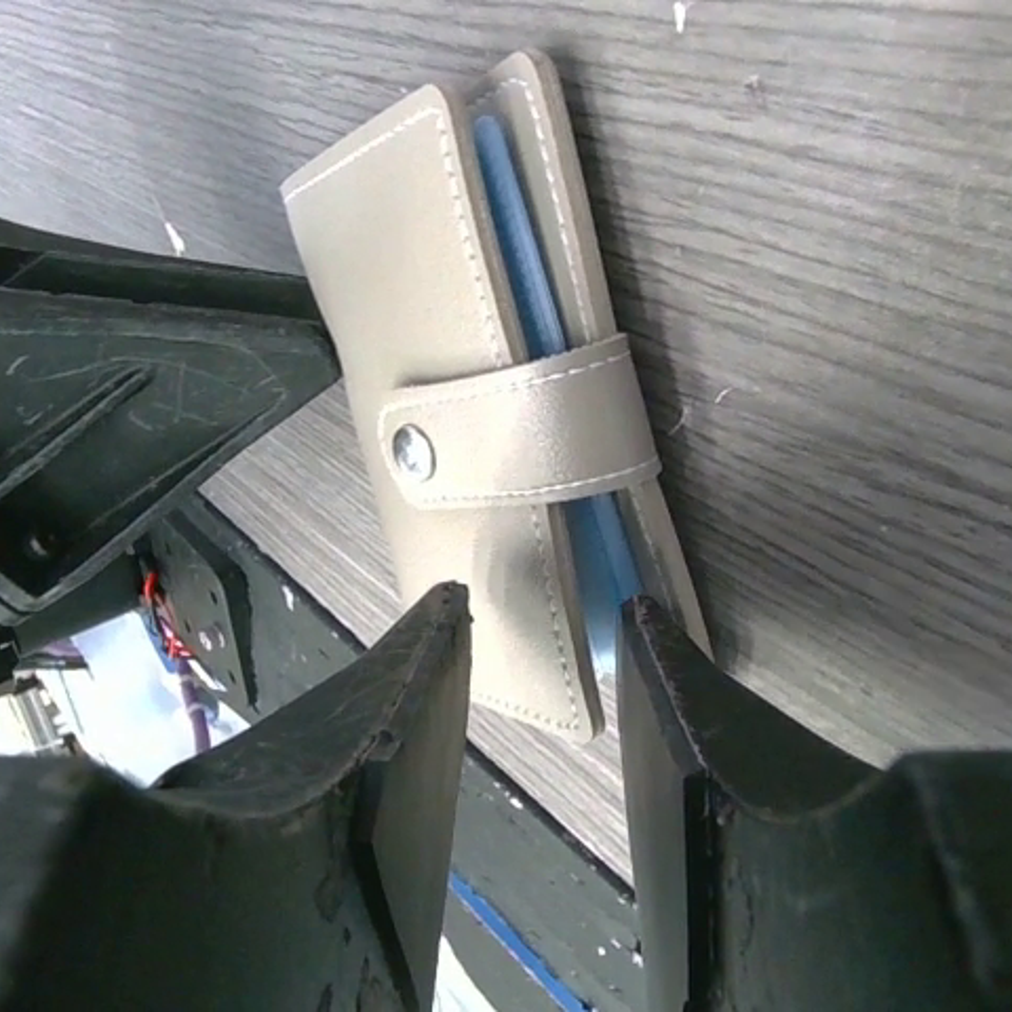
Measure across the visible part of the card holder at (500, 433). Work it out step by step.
True size ≈ 10.5 cm
Opposite edges: (409, 97), (584, 739)
Size in pixels = √((584 − 409)² + (739 − 97)²) = 665 px
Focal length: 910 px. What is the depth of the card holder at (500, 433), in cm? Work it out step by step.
Distance = focal length × true size ÷ size in pixels = 910 × 10.5 ÷ 665 = 14.4 cm
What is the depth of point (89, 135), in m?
0.29
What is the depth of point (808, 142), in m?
0.11
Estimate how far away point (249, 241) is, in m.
0.23
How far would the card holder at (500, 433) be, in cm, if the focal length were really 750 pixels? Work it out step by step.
Distance = focal length × true size ÷ size in pixels = 750 × 10.5 ÷ 665 = 11.8 cm
